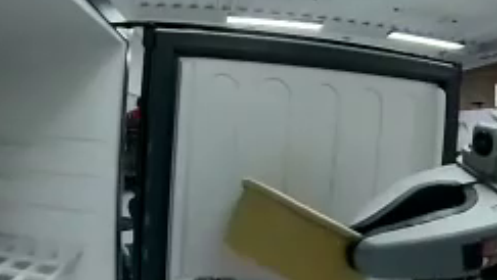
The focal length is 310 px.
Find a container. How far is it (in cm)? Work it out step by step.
Location: (291, 236)
Opposite edges: (231, 213), (354, 269)
Size in pixels = sqrt((354 - 231)^2 + (269 - 213)^2) = 135 px
Actual size: about 8.4 cm
Distance from the camera = focal length * actual size / size in pixels = 310 * 8.4 / 135 = 19.3 cm
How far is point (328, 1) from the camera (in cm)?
377.9
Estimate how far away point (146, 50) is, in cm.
32.5
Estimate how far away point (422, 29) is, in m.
3.883
